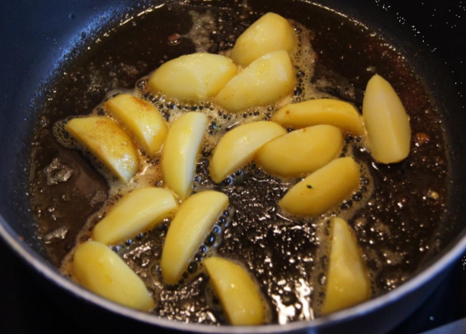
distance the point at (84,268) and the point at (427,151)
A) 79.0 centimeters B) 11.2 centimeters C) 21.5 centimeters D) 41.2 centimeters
C
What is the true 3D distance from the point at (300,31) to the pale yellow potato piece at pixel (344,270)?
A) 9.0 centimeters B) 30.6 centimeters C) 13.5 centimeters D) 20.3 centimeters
D
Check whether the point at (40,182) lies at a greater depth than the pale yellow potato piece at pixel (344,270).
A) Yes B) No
A
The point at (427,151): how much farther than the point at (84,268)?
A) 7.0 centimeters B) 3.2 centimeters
A
